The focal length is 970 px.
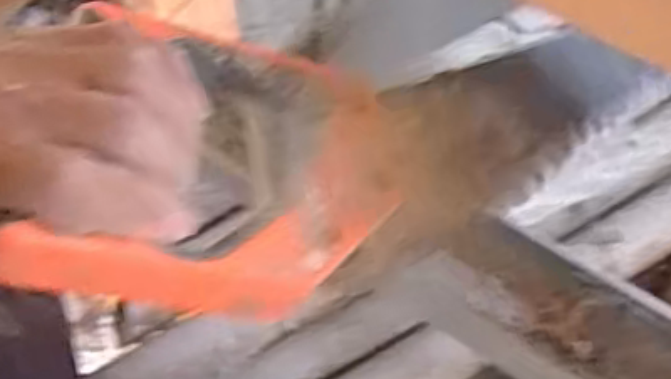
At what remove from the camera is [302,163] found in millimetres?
337

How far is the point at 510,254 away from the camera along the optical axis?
23.49 inches

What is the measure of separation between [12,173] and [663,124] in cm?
75.8

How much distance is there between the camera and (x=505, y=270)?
1.961 feet

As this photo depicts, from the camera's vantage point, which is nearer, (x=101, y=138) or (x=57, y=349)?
(x=101, y=138)

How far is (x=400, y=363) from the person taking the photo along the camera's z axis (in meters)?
0.80

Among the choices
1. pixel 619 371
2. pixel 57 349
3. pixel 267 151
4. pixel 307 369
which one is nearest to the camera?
pixel 267 151

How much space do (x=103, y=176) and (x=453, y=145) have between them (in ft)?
0.63

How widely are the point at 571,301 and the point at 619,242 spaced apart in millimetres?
360

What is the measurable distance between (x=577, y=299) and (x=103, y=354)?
419mm

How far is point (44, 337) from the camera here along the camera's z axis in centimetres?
67.6

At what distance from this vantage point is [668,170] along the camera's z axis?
2.943ft

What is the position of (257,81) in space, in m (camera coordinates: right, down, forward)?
(-0.029, -0.041, 0.362)

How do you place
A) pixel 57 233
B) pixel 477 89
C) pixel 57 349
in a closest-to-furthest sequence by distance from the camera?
pixel 57 233
pixel 477 89
pixel 57 349

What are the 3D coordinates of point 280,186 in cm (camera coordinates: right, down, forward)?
(-1.8, -0.1, 32.6)

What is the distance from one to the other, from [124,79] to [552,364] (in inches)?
12.92

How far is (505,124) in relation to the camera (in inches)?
17.56

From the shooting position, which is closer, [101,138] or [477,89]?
[101,138]

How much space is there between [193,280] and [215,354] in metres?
0.53

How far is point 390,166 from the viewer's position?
1.202 ft

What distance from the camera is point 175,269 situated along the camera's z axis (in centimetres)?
28.1

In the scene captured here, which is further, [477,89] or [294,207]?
[477,89]

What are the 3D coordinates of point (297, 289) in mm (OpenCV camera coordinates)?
(-12, 31, 305)
